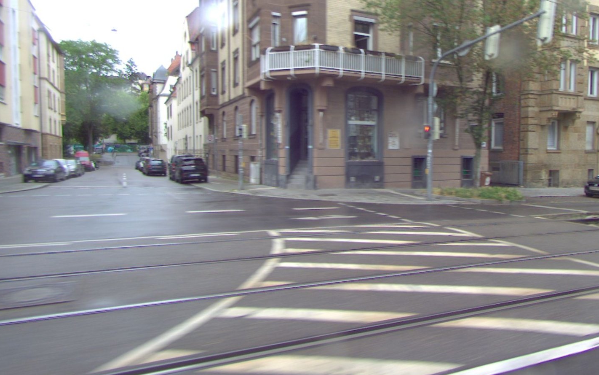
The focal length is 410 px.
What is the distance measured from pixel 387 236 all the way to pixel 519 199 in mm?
11578

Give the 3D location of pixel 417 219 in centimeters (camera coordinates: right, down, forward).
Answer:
(291, 75, 1003)

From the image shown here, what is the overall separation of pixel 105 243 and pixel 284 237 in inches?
118

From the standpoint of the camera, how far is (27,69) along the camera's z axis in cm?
4057

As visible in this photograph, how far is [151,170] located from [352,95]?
22493mm

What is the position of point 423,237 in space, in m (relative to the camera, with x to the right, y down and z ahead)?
(2.41, 0.93, 7.90)

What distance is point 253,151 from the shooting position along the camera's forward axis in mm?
23204

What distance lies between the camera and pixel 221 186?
19.0 m

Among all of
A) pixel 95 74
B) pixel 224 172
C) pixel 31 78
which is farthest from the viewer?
pixel 95 74

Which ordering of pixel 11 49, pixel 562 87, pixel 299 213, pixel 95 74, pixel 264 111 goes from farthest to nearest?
1. pixel 95 74
2. pixel 11 49
3. pixel 562 87
4. pixel 264 111
5. pixel 299 213

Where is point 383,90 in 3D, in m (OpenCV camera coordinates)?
(4.07, -4.53, 19.68)

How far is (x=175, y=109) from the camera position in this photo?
6231 cm

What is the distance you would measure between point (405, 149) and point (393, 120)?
1.55 metres

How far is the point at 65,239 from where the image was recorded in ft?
24.7

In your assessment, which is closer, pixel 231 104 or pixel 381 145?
pixel 381 145

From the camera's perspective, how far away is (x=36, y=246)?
6893mm

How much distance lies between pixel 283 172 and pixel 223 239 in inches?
447

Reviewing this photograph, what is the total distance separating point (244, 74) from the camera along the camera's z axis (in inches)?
831

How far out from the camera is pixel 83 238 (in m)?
7.64

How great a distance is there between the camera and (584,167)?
2614 cm

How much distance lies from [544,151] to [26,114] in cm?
4403

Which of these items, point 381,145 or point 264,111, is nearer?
point 381,145
